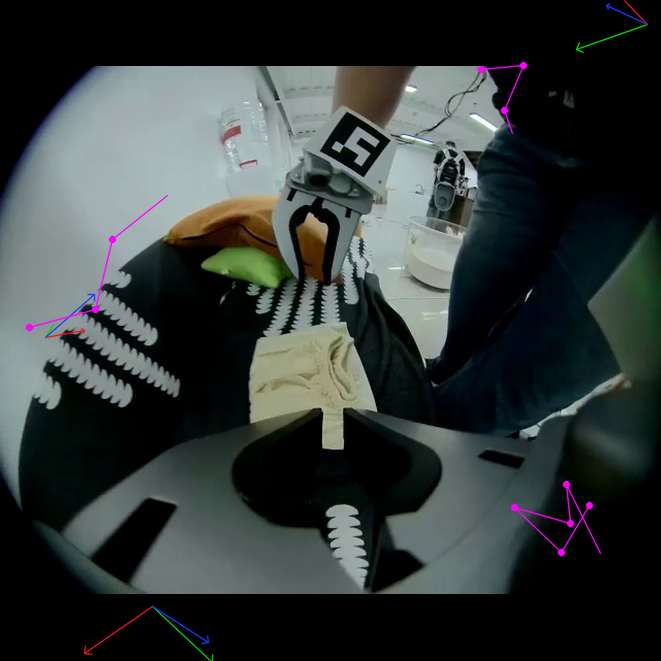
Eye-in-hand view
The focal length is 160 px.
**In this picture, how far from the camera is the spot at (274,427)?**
65 millimeters

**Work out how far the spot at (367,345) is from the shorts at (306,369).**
139 millimeters

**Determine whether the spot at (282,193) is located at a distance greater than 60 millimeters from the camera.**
Yes

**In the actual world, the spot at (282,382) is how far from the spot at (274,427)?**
200 millimeters

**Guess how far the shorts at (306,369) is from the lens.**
264 millimeters

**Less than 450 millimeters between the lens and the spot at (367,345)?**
Yes

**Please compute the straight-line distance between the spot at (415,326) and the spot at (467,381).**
840 millimeters

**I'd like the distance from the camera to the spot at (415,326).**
1015 millimeters

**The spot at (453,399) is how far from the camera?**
254 millimeters

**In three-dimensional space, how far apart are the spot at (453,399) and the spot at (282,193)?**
436 millimeters

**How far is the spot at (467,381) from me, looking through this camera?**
246 millimeters

